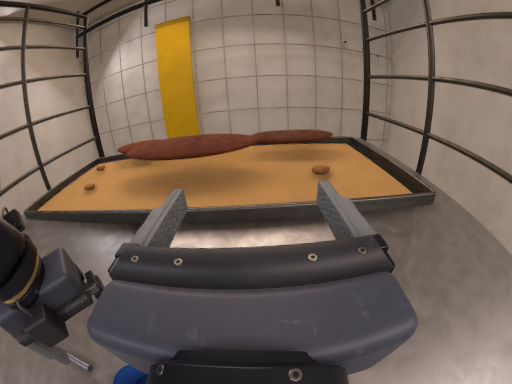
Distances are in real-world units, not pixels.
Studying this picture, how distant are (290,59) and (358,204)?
8.272 feet

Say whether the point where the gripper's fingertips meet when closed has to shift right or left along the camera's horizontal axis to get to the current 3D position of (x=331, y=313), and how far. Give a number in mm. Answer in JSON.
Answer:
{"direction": "right", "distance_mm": 26}

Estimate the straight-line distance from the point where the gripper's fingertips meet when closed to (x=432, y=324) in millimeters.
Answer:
457

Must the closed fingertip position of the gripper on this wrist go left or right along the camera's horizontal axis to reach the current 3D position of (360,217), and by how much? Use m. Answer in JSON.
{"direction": "right", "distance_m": 0.067}

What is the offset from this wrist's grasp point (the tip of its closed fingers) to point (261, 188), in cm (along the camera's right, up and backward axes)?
(2.5, 1.6, -59.0)

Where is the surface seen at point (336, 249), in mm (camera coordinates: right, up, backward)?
(31, -22, -71)

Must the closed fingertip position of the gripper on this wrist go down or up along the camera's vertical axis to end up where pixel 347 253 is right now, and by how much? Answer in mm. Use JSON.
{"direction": "down", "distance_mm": 20}

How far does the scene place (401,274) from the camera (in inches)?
14.38

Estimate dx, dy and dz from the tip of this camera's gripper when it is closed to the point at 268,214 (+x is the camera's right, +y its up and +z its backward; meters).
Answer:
(0.041, -0.063, -0.425)

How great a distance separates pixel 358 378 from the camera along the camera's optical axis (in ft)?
0.636

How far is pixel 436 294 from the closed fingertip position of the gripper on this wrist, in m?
0.497

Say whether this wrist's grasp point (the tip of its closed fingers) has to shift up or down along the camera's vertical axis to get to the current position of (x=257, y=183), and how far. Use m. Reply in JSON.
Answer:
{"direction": "up", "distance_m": 0.036}

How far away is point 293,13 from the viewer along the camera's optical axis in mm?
1950

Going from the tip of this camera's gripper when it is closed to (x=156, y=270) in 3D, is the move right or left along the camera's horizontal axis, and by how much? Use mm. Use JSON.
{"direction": "left", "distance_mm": 33}

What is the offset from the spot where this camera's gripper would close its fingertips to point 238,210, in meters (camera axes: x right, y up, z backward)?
(-0.046, -0.051, -0.417)

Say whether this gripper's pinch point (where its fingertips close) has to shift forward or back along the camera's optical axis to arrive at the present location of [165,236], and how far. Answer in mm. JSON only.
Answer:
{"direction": "back", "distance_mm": 45}

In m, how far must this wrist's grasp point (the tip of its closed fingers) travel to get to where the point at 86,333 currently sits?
0.482

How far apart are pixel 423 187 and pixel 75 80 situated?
169.83 inches

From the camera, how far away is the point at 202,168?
3.219 ft

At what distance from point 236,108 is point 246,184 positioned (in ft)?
7.129
